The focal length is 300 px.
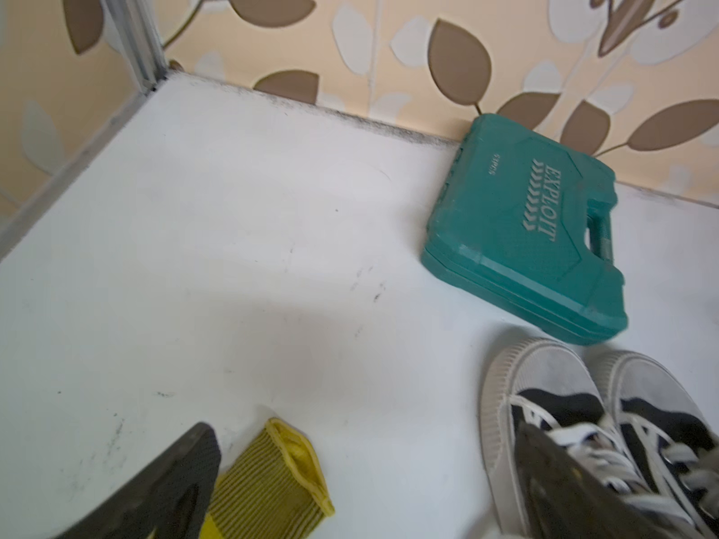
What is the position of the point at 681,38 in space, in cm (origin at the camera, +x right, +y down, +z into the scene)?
(37.0, -24.9, 33.6)

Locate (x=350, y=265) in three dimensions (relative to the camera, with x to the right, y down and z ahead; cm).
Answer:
(-0.8, -0.3, 30.2)

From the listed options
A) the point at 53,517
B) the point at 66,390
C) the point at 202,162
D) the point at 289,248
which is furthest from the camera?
the point at 202,162

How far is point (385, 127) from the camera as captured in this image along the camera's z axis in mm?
432

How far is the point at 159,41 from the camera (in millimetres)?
416

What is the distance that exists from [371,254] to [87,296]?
245mm

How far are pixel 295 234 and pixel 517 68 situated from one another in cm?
35.1

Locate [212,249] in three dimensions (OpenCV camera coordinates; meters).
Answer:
(-0.139, -0.018, 0.288)

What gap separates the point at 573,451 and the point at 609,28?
426 mm

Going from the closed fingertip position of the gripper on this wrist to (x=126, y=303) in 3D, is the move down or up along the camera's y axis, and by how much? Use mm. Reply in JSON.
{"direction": "up", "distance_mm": 24}

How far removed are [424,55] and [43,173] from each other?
0.46 m

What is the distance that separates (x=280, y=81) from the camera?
0.44 meters

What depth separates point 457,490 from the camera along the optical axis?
217 millimetres

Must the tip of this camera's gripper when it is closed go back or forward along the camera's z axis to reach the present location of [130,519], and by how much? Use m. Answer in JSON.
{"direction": "back", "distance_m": 0.033}

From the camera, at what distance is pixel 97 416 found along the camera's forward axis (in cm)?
20.9

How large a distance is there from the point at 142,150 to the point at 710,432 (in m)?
0.58

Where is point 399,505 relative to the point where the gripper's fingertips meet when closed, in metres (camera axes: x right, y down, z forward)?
(0.026, 0.103, 0.113)

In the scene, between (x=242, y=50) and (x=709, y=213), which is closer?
(x=242, y=50)

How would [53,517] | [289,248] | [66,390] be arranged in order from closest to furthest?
[53,517]
[66,390]
[289,248]

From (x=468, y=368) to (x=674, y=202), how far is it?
48.4cm

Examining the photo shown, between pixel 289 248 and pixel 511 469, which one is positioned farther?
pixel 289 248

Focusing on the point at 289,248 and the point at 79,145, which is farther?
the point at 79,145

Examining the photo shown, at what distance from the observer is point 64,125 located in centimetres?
34.2

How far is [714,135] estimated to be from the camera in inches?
16.61

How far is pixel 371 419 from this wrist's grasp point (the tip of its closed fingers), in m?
0.15

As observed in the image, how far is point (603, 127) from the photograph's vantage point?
1.394 ft

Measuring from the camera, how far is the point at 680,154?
1.469ft
